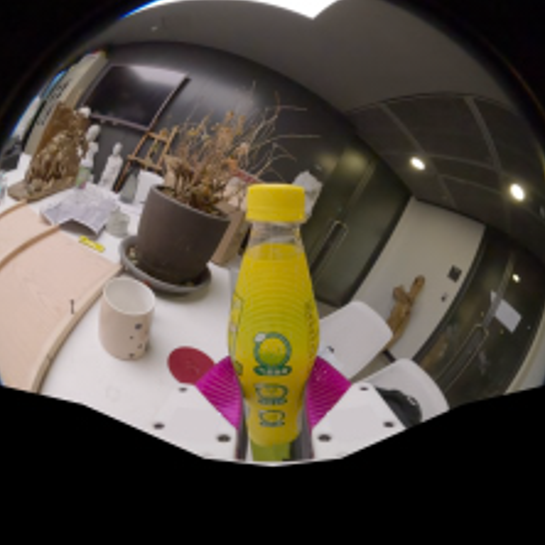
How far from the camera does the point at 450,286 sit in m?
2.334

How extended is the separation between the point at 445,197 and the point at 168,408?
3.830m

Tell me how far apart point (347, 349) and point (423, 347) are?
2.350 m

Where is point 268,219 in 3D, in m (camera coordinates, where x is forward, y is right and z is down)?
(0.094, -0.002, -0.023)

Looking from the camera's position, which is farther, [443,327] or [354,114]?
[443,327]

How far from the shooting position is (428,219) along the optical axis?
294.9cm

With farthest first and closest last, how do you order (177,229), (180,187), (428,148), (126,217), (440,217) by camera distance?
(440,217) > (428,148) > (126,217) > (180,187) > (177,229)

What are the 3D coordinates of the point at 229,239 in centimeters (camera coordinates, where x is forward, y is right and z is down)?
(72.3, -14.7, -11.4)

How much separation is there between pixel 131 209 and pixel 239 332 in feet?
3.158

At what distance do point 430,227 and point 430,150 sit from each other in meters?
1.591

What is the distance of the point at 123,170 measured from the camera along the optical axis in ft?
6.216

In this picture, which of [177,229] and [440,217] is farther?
[440,217]

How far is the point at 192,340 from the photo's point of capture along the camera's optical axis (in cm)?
37.8

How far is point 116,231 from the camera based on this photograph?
52.2 centimetres

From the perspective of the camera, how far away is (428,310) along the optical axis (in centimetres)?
256.5

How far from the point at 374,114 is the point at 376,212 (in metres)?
1.776

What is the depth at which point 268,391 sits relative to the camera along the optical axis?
11.0 cm

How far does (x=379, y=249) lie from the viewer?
3.616 meters

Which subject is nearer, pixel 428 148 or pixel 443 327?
pixel 428 148

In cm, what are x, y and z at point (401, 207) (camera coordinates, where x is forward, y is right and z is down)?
(336.8, 241.6, -121.9)

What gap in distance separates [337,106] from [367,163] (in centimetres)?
107.0

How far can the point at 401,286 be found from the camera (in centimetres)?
311.9

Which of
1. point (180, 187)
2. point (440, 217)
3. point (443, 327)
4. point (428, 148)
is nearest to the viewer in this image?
point (180, 187)
